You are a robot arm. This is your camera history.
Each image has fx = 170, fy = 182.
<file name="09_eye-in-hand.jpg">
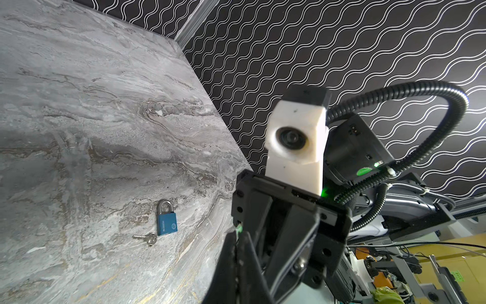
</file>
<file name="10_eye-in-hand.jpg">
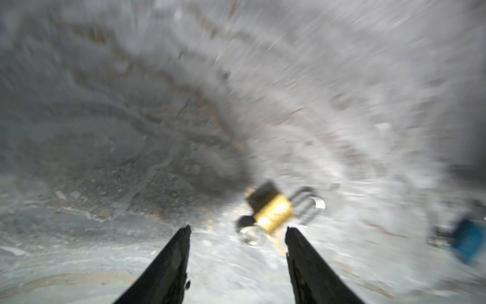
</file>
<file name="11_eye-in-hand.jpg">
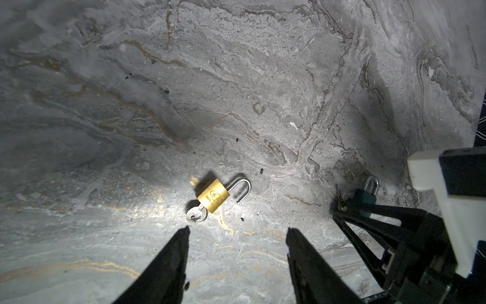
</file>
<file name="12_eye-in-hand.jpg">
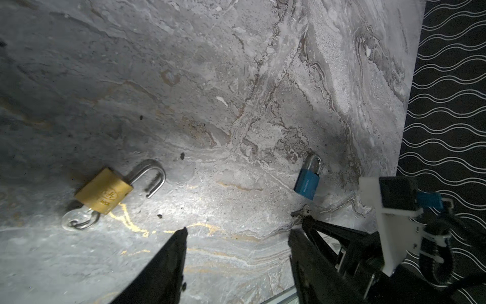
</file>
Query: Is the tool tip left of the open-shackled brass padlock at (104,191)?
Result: no
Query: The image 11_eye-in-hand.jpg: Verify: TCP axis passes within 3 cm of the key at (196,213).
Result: no
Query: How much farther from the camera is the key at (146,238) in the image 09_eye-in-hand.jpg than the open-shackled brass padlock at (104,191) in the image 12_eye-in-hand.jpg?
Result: 18.8 cm
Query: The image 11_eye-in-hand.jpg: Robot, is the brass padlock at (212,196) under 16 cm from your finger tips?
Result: yes
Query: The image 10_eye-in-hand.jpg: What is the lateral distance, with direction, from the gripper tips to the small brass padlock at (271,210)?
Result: right by 2.4 cm
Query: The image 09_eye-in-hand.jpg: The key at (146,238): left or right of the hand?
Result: left
